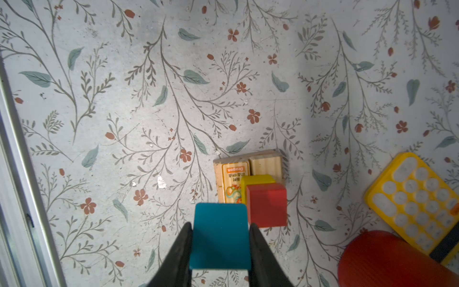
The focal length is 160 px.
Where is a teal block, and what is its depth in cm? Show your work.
Location: (220, 248)
Endpoints: (192, 236), (248, 236)
Apparent span = 248 - 192 = 56 px
Actual span ≈ 2.9 cm
Distance from the camera = focal length × actual span / apparent span = 160 × 2.9 / 56 = 8.3 cm
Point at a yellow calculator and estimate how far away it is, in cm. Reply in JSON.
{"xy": [408, 195], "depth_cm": 20.8}
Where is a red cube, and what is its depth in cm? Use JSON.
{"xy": [266, 196], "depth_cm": 13.0}
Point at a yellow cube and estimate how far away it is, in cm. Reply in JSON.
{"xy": [263, 178], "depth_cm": 15.1}
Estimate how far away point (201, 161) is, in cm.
20.2
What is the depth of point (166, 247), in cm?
20.8
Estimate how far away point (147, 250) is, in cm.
20.7
